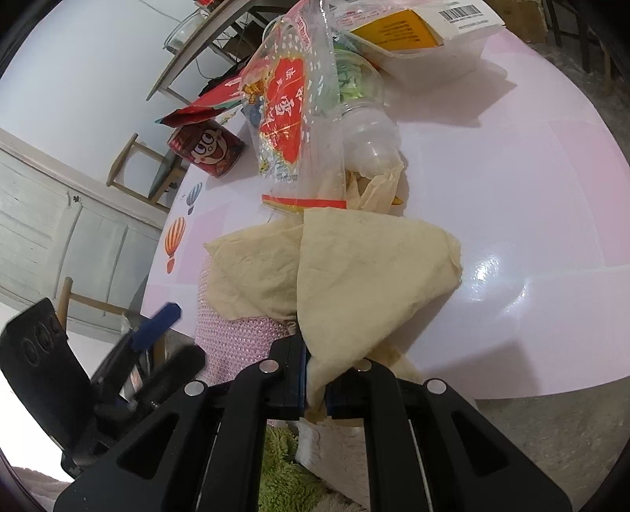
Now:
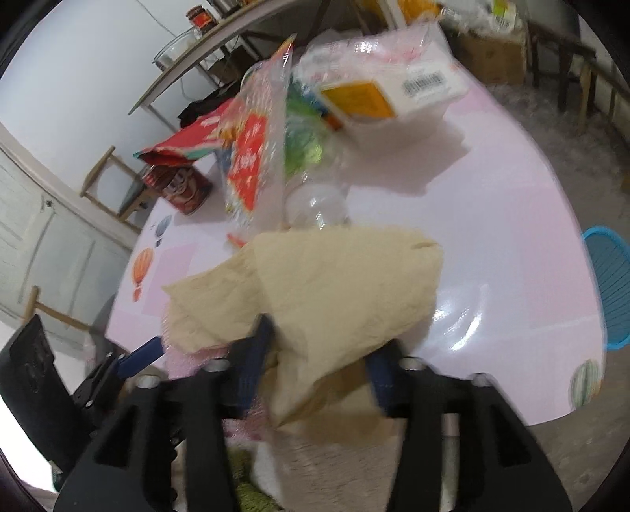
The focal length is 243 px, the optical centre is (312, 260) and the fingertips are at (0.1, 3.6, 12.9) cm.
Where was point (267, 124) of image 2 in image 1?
[306, 63]
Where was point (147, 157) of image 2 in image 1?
[170, 120]
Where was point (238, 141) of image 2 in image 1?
[267, 92]
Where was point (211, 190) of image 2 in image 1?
[243, 150]
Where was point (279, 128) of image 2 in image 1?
[325, 62]
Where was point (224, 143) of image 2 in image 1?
[250, 99]
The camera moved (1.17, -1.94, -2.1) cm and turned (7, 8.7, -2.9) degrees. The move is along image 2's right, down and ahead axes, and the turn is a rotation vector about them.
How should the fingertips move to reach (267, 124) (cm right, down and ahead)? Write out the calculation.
Same point in image 1: (306, 63)
Lens distortion: too large to triangulate
Estimated depth: about 13.2 cm
Right of the camera: about -2.8 cm
Down from the camera: about -8.5 cm
Offset = (right, down, depth) - fingertips = (-2.8, -8.5, 13.2) - (0.1, 3.6, 12.9) = (-2.9, -12.1, 0.3) cm
If I closed now, would that point be between the fingertips? no
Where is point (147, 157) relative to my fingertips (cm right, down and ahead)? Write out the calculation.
Same point in image 1: (170, 120)
Lens distortion: too large to triangulate
Estimated depth: about 21.9 cm
Right of the camera: about -19.6 cm
Down from the camera: about -12.2 cm
Offset = (right, down, depth) - fingertips = (-19.6, -12.2, 21.9) - (0.1, 3.6, 12.9) = (-19.7, -15.8, 9.0) cm
If I closed now, would that point be between the fingertips? no
